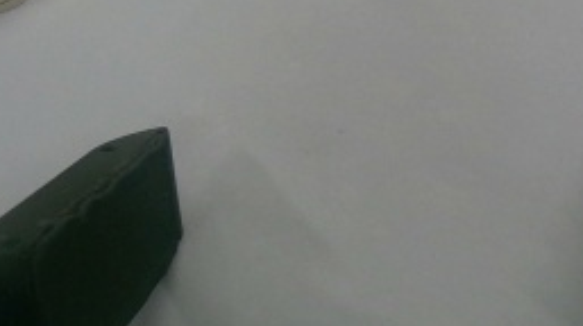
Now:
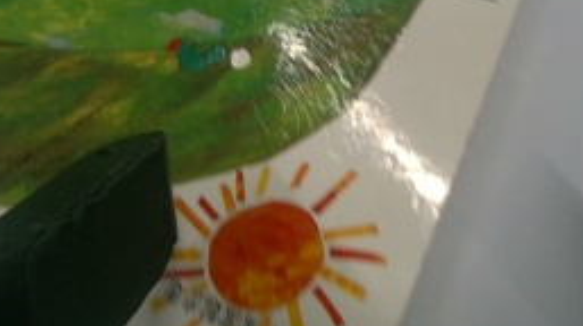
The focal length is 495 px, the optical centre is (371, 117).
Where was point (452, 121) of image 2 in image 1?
out of view
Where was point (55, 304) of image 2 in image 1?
on the gripper
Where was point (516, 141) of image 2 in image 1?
out of view
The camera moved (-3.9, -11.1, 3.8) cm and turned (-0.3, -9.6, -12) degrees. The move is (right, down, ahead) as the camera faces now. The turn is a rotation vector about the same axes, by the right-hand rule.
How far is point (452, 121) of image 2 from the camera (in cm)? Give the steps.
Same point in image 1: out of view, so can't triangulate
Depth by eye ≈ 12.0 cm
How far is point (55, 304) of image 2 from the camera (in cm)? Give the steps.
Same point in image 1: it moves with the camera, so can't triangulate
Depth by eye ≈ 5.7 cm
